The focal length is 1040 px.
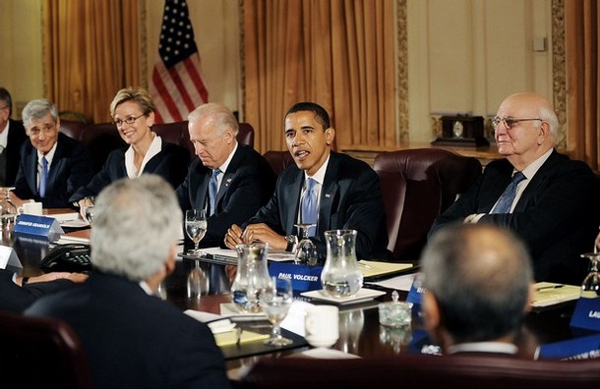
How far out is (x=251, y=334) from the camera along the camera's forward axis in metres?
2.63

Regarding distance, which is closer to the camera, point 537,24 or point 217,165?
point 217,165

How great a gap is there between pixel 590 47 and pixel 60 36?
19.8ft

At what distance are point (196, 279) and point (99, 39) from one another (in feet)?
21.3

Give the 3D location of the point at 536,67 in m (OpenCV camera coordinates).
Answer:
(1.39, -0.75, 6.16)

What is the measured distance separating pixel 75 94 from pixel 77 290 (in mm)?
8085

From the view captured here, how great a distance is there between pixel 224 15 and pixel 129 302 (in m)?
6.70

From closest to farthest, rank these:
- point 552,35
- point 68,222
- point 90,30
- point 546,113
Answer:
point 546,113 < point 68,222 < point 552,35 < point 90,30

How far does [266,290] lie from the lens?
268cm

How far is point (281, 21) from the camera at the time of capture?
7.79 meters

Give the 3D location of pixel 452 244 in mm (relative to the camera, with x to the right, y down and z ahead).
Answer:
(244, 79, 1666)

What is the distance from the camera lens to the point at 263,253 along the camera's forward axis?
280 cm

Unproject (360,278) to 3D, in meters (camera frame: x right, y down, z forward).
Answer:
(0.18, 0.25, 3.07)

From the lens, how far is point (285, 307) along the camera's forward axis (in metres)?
2.57

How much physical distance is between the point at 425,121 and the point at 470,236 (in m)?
5.37

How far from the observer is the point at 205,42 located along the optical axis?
877 cm

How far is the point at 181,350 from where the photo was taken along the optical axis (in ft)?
6.68

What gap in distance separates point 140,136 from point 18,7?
5219mm

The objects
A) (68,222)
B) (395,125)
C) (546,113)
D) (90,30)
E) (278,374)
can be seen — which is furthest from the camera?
(90,30)

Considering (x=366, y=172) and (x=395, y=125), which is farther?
(x=395, y=125)

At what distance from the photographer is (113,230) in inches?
84.7

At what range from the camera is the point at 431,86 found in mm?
6922

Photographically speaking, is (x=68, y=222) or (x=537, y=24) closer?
(x=68, y=222)
